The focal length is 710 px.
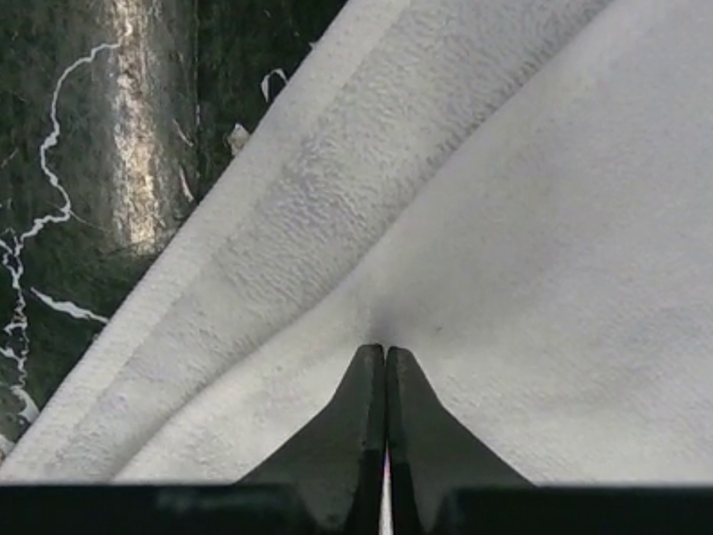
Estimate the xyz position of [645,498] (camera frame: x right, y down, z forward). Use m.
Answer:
(0.014, 0.011, 0.033)

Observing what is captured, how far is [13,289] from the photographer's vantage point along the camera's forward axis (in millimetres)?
161

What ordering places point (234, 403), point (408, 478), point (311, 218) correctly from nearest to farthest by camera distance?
1. point (408, 478)
2. point (311, 218)
3. point (234, 403)

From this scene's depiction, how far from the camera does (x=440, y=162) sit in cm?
13.9

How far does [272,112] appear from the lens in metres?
0.135

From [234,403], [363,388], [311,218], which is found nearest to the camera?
[363,388]

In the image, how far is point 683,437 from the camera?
16.8 centimetres

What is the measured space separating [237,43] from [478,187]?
0.175 ft

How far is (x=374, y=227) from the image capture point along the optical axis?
0.477ft

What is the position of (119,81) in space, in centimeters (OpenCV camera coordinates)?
(-4.5, -3.5, 13.6)

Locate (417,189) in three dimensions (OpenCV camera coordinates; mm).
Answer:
(12, -16, 142)

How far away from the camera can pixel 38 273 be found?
0.522 ft

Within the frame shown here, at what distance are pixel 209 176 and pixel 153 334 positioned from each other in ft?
0.137

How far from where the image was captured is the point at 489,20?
124mm

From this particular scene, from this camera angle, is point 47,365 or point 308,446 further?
point 47,365

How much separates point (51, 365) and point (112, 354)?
1.7 centimetres

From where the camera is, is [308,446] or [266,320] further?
[266,320]

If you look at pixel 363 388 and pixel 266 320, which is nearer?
pixel 363 388

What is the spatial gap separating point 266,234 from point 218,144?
0.021m

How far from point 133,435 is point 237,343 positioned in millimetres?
40

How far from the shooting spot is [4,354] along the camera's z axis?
0.561 feet

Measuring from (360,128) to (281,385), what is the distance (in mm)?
65

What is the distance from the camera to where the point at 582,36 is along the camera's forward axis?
4.86 inches
